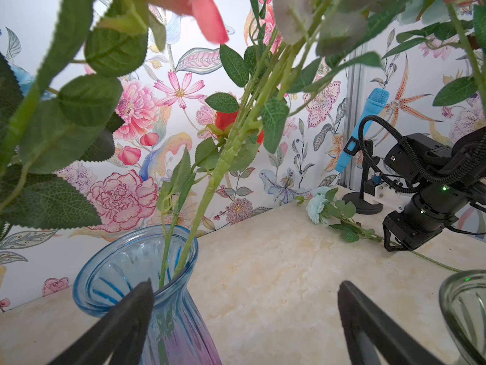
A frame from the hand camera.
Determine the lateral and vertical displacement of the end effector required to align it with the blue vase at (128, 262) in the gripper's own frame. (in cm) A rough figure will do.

left: 12, down: 8

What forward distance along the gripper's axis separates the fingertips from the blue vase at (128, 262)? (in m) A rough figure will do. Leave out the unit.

0.08

